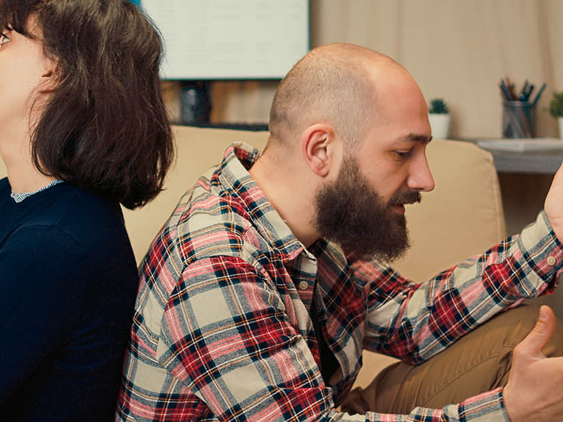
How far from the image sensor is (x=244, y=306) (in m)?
1.08

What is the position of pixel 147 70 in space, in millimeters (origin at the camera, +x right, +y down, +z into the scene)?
(-172, -180, 1198)

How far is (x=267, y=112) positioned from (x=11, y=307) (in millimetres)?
2631

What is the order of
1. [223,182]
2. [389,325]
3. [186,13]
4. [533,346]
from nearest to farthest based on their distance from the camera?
[533,346]
[223,182]
[389,325]
[186,13]

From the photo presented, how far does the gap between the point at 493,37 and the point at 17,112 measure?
2.50 metres

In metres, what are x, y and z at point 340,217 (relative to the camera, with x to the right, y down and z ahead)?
(0.08, 0.01, 1.28)

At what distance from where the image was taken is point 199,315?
42.6 inches

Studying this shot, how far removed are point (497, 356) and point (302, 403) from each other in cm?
46

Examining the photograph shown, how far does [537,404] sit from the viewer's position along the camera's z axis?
1051 millimetres

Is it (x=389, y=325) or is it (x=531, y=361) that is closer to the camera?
(x=531, y=361)

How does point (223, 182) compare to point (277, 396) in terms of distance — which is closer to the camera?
point (277, 396)

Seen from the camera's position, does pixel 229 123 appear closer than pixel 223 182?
No

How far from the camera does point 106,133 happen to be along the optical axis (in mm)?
1132

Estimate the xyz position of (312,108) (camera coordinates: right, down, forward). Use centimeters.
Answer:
(4, -14, 130)

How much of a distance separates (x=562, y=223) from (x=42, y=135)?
0.77 meters

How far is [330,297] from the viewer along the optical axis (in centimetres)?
140

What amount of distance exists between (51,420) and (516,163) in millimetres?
1876

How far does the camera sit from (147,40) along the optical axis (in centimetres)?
119

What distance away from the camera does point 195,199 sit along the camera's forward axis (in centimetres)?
124

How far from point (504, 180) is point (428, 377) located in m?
2.01

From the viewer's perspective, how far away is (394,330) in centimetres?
153

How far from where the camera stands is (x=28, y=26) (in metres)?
1.17

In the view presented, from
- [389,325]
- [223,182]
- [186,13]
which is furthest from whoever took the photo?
[186,13]
